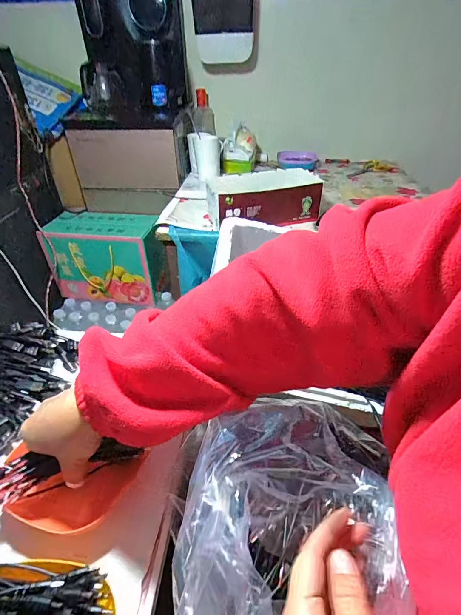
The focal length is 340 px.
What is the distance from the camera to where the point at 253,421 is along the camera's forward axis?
11.78 inches

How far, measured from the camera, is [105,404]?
0.264 meters

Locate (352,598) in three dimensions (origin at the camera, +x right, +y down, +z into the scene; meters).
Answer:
(0.071, 0.170, 0.200)

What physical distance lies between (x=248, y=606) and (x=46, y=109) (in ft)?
4.106

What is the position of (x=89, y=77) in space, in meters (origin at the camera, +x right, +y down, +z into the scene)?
(-0.395, -0.645, 0.961)

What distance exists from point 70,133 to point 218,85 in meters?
0.525

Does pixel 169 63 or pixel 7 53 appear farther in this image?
pixel 169 63

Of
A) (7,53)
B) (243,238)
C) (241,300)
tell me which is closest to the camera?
(241,300)

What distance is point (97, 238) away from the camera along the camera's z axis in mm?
960

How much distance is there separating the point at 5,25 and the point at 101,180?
25.17 inches

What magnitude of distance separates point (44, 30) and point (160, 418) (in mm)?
1389

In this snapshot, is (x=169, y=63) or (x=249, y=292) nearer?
(x=249, y=292)

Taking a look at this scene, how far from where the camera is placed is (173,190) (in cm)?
100.2

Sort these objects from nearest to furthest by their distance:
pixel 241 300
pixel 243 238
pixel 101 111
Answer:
pixel 241 300 < pixel 243 238 < pixel 101 111

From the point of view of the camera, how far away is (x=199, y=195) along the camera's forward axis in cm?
97.8

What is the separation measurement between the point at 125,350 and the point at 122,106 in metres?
1.010

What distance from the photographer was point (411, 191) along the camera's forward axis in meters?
0.976

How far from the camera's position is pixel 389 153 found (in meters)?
1.137

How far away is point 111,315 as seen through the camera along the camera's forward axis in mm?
1057

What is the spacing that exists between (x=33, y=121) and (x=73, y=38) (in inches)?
14.77

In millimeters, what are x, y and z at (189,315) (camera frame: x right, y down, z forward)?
(-35, 7, 292)

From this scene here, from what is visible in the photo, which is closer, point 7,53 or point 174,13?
point 7,53

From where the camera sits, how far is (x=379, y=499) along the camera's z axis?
0.301 metres
